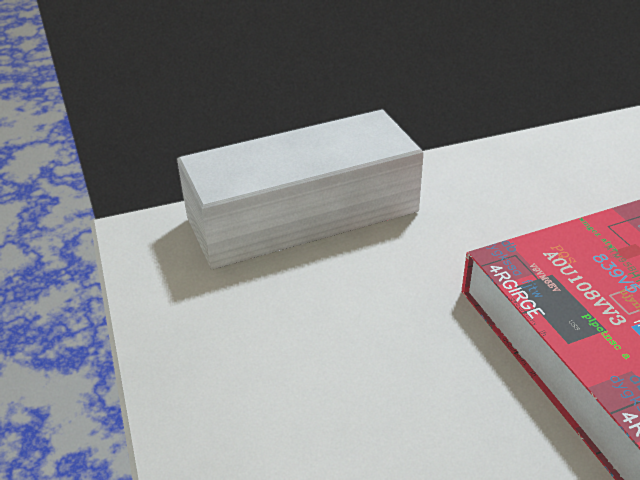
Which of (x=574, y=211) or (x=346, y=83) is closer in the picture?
(x=574, y=211)

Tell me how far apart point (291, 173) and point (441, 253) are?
0.233 feet

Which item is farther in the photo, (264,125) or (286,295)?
(264,125)

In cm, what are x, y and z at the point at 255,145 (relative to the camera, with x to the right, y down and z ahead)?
(-2.7, -4.0, 32.2)

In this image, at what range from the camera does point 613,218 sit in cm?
29.8

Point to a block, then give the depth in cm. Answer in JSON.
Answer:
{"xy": [299, 186], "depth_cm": 30.3}

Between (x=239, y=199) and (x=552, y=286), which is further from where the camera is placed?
(x=239, y=199)

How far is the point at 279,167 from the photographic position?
30.9cm

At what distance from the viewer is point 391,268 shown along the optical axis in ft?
1.02

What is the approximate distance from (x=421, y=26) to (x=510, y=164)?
0.929 feet

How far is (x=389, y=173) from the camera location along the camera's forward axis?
317mm

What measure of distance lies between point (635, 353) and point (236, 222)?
0.501ft

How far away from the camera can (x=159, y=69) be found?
564 mm

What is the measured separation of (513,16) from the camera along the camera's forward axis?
637mm

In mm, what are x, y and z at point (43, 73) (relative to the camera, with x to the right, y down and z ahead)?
(-692, -417, 1898)

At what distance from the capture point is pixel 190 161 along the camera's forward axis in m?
0.31

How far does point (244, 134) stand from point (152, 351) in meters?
0.37

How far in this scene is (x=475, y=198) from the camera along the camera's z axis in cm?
34.6
